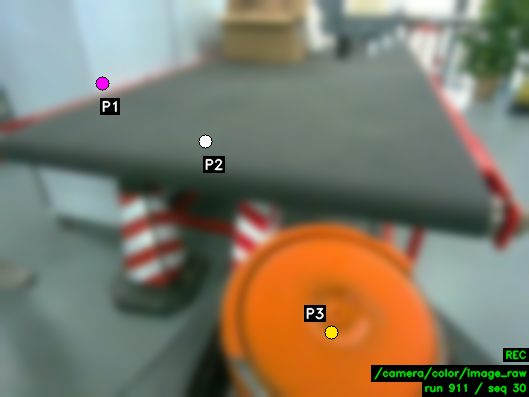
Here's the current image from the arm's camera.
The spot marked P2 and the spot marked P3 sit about 85.4 centimetres from each other.
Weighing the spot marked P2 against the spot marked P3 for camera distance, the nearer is the spot marked P3.
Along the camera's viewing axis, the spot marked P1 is 134.8 centimetres out.
